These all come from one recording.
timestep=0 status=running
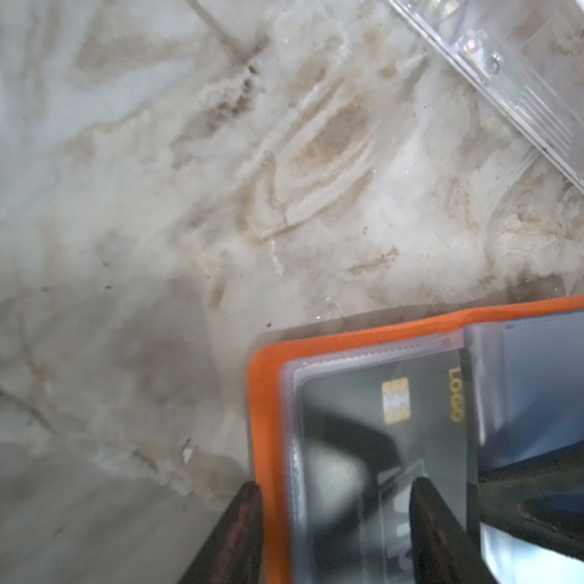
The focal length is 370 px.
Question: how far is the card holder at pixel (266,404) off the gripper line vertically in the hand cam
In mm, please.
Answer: Up by 20 millimeters

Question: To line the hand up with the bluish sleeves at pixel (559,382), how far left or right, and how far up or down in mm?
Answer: Right by 79 millimeters, up by 3 millimeters

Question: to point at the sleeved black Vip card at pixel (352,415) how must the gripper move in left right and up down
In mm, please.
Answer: Right by 5 millimeters, up by 15 millimeters

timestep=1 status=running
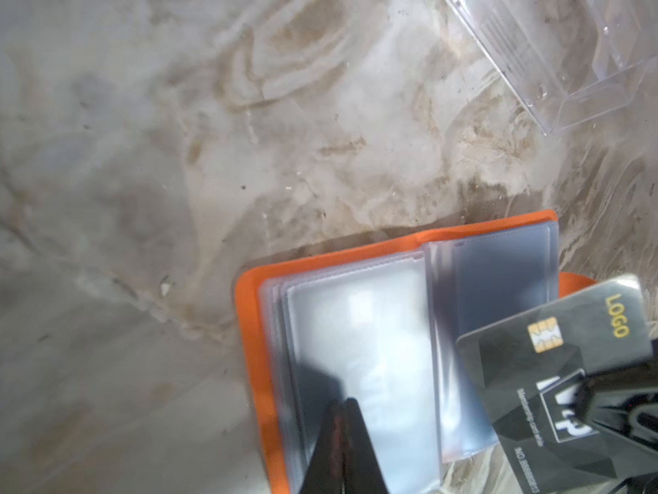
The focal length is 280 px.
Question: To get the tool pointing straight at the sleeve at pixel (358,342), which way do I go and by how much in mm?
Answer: Right by 7 millimeters, up by 20 millimeters

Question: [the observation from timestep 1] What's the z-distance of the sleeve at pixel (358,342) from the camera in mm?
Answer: 97 millimeters

